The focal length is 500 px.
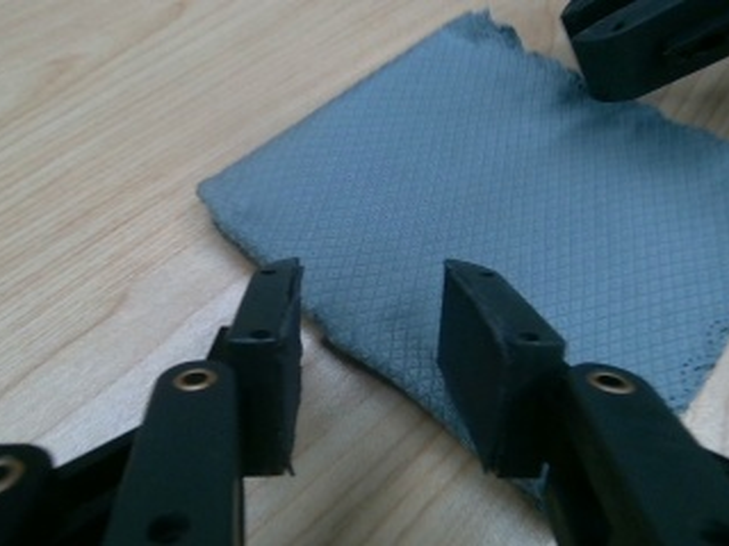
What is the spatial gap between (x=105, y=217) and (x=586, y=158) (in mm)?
140

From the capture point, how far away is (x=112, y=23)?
17.4 cm

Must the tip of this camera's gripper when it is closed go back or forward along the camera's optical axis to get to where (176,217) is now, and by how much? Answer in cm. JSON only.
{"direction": "forward", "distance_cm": 1.8}

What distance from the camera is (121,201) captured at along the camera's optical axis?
0.133 meters

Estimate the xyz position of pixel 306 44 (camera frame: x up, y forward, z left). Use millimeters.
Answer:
(81, 174, 21)

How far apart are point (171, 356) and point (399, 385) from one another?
0.173ft

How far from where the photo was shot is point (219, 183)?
0.131 m

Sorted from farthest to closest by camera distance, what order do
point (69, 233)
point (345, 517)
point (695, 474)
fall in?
point (69, 233) → point (345, 517) → point (695, 474)

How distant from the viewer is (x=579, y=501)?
65 millimetres

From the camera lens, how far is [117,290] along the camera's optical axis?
11.9cm

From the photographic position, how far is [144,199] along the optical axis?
0.134 m

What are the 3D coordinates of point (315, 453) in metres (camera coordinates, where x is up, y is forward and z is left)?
(-0.038, 0.104, 0.011)

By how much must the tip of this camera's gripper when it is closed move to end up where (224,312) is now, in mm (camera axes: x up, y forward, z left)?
(-2, 5, 34)

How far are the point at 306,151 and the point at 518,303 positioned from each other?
0.079 m

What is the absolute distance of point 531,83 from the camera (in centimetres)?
16.5

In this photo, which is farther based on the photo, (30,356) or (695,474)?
(30,356)

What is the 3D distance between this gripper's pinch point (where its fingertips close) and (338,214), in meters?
0.024

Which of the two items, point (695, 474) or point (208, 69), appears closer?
point (695, 474)

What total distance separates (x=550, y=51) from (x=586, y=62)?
43mm

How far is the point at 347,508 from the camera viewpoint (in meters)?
0.099

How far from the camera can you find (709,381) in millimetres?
120

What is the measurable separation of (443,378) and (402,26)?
13.8 centimetres

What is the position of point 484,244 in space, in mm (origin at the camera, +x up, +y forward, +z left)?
(7, 130, -30)

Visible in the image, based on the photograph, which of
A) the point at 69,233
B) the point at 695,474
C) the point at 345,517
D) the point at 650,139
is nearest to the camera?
the point at 695,474

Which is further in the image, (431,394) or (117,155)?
(117,155)

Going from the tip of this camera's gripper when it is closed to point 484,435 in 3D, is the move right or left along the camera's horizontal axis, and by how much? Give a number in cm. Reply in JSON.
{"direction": "right", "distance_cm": 1.8}

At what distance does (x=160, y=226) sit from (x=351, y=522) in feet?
0.288
